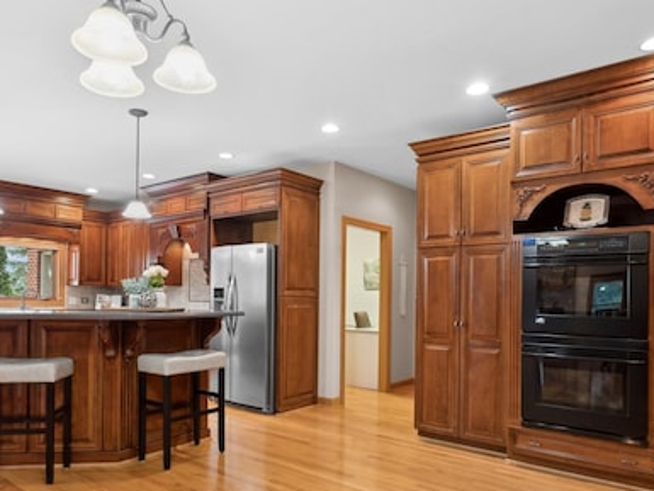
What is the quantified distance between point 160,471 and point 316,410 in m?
2.17

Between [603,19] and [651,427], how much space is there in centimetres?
228

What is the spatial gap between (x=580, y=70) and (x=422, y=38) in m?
1.08

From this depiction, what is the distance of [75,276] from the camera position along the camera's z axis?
705cm

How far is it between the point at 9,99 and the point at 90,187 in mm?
3243

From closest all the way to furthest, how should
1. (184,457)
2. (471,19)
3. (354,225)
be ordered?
(471,19) → (184,457) → (354,225)

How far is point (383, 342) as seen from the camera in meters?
6.24

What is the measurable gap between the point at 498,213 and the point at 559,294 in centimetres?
74

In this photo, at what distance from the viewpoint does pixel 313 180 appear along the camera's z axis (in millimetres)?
5466

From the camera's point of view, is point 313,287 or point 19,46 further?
point 313,287

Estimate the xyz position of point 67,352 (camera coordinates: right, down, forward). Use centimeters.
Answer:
(-175, 73, 337)

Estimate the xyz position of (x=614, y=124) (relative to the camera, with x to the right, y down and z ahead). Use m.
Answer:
(1.76, -0.73, 3.27)

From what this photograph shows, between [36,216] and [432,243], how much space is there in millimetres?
5219

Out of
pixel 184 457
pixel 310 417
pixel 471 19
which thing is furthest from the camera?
pixel 310 417

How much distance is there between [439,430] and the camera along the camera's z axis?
12.9 ft

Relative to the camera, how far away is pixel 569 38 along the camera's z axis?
2.92m

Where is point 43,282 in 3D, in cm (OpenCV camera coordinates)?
(-388, 52, 689)

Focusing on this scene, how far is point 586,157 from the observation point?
3347 mm

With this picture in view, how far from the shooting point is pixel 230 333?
5.29m

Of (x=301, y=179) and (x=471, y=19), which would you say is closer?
(x=471, y=19)

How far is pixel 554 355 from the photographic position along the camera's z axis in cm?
336

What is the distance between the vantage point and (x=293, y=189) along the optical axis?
208 inches

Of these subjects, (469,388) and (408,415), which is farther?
(408,415)
